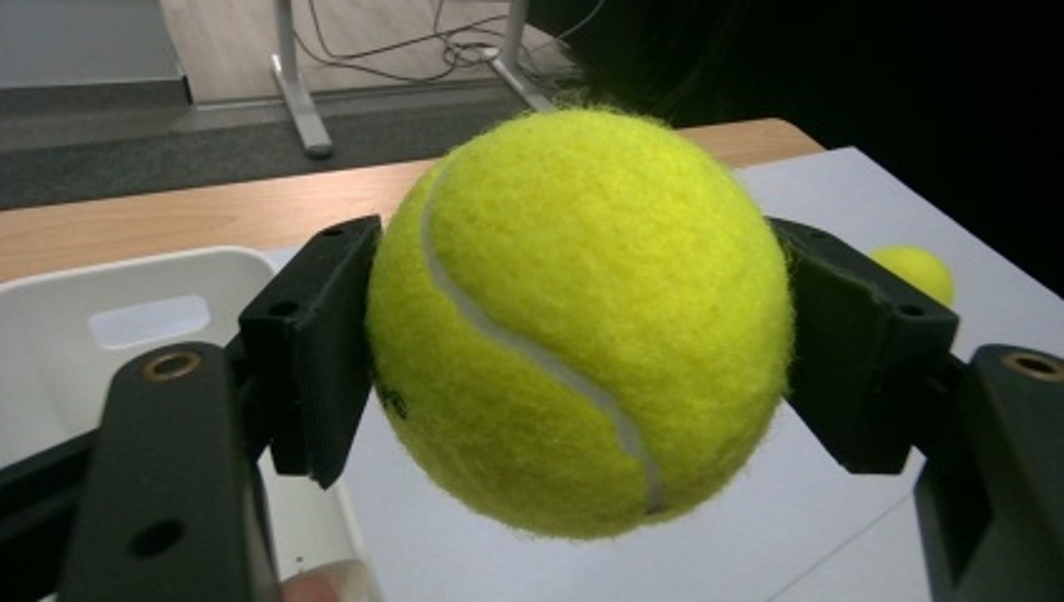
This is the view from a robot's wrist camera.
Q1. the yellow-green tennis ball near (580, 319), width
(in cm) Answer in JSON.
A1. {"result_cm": 5.4}

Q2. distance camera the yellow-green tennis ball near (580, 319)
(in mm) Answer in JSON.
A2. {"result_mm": 55}

